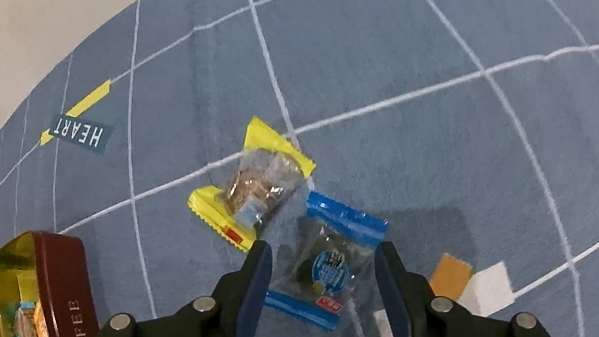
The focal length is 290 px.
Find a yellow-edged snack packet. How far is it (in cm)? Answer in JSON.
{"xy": [273, 166], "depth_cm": 14.5}
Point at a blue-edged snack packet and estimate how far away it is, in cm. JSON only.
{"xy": [333, 261], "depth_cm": 13.5}
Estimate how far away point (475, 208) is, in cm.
13.6
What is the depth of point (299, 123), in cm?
16.6
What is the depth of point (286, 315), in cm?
13.7
